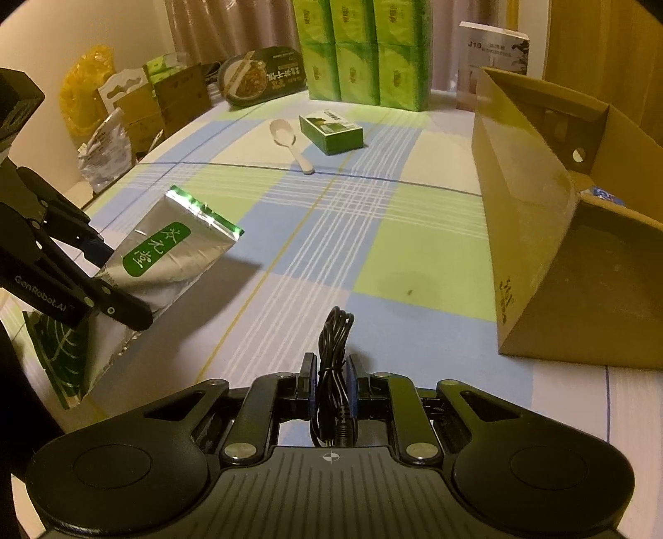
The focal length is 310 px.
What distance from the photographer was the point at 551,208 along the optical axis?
12.3 cm

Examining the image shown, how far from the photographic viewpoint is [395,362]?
20.0 cm

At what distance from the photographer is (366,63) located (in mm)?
463

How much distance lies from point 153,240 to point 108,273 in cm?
4.3

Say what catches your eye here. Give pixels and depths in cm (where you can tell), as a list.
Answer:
- dark noodle bowl (265, 75): 56.8 cm
- small green box (332, 133): 37.9 cm
- coiled black cable (338, 332)
- pouch (166, 253): 20.1 cm
- open cardboard box (531, 232): 15.3 cm
- white spoon (286, 133): 46.9 cm

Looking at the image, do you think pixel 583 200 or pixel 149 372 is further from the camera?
pixel 149 372

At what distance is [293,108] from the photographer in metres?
0.557

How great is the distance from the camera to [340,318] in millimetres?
149

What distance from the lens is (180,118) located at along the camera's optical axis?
3.568 ft

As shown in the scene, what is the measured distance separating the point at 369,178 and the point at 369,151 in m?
0.073

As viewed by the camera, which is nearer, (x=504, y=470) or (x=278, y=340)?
(x=504, y=470)

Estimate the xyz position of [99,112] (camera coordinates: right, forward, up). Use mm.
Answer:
(-1117, 1017, 847)

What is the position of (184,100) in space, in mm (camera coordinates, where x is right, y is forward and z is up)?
(-640, 1082, 821)

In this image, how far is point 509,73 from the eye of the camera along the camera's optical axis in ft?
0.925

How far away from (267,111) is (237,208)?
0.346 m

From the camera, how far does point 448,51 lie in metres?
1.038

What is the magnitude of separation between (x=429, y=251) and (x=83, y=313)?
0.866ft

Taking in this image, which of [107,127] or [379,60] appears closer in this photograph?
[379,60]
